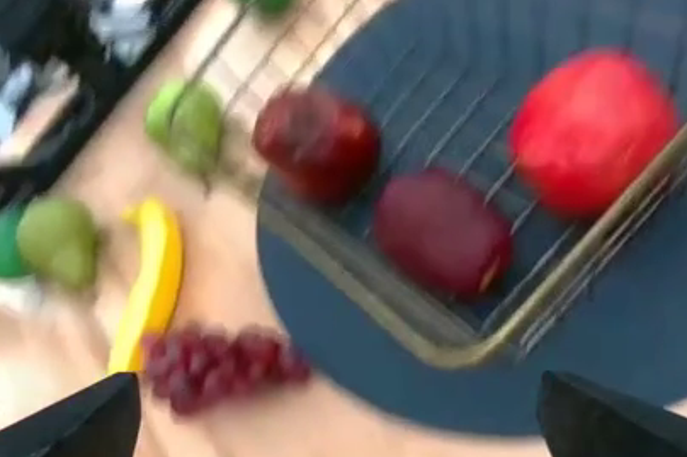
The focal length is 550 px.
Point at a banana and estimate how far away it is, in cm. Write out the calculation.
Pixel: (155, 289)
Edge pixels: (139, 367), (158, 200)
Span in the image = sqrt((158 - 139)**2 + (367 - 200)**2) = 168 px
Actual span ~ 15.7 cm
Depth = focal length * actual span / span in the image = 550 * 15.7 / 168 = 51.4 cm
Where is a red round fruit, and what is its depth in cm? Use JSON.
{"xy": [594, 128], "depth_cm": 27.2}
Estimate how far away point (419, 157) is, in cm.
40.3
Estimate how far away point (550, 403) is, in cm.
10.3
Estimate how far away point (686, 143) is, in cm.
22.1
